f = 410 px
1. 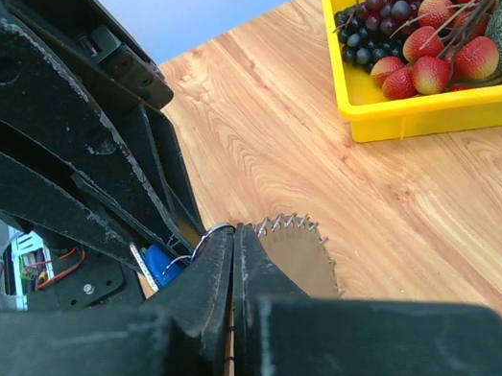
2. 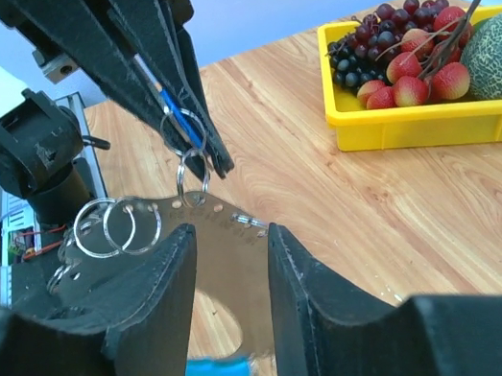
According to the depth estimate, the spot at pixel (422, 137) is 481 millimetres from the camera.
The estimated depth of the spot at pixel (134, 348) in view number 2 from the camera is 60 millimetres.
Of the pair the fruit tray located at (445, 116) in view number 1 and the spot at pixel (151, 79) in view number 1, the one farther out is the fruit tray located at (445, 116) in view number 1.
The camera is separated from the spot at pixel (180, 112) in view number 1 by 571 millimetres.
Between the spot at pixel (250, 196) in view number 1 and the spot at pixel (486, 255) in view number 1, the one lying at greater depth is the spot at pixel (250, 196) in view number 1.
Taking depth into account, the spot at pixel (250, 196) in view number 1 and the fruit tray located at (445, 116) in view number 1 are 219 millimetres apart.
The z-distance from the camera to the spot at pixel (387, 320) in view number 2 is 41 millimetres.
